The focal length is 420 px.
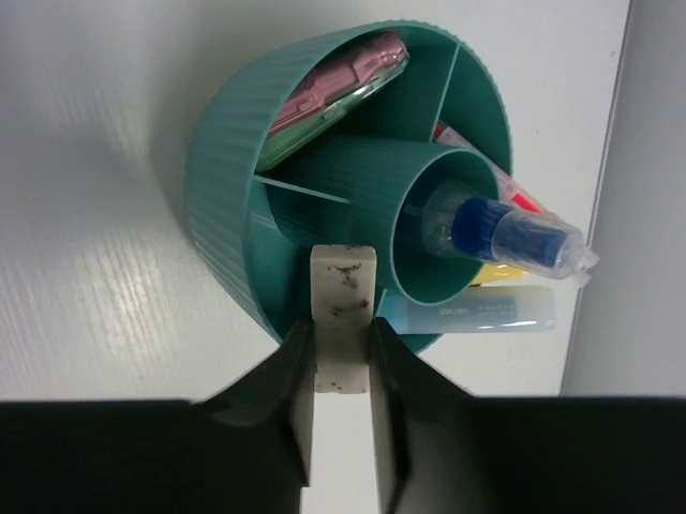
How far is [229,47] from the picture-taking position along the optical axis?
20.4 centimetres

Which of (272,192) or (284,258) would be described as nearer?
(272,192)

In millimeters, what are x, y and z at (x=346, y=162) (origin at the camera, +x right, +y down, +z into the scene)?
(-2, -41, 173)

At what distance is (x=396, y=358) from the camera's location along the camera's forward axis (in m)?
0.102

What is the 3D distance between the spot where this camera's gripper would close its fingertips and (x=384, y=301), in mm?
68

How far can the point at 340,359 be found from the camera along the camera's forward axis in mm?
142

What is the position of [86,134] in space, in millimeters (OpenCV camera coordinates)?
(-114, -55, 180)

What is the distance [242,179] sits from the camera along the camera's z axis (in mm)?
136

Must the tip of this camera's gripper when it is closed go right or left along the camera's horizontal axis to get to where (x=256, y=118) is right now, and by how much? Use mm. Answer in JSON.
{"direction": "left", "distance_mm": 28}

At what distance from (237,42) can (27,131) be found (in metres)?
0.100

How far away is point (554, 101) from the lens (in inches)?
15.21

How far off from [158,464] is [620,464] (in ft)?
0.124

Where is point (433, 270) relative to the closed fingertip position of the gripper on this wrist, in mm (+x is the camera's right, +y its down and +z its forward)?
(39, -18, 38)

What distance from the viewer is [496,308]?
21.1 centimetres

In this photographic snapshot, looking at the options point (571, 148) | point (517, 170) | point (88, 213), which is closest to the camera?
point (88, 213)

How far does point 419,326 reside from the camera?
0.214 metres

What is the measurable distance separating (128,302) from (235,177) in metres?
0.112

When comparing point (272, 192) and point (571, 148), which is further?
point (571, 148)

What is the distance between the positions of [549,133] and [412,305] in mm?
282

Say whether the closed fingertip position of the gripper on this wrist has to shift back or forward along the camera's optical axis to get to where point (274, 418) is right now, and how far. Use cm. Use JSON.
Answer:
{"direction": "back", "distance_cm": 7.6}

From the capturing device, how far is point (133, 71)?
0.602ft

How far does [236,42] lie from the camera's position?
20.5 cm

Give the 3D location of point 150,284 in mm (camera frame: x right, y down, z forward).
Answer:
(-102, 11, 215)

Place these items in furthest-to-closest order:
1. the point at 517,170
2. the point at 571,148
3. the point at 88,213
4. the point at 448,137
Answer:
the point at 571,148 → the point at 517,170 → the point at 448,137 → the point at 88,213

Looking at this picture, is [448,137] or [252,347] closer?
[448,137]

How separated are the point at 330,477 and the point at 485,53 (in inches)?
14.05

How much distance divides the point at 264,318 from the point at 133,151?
10.6 cm
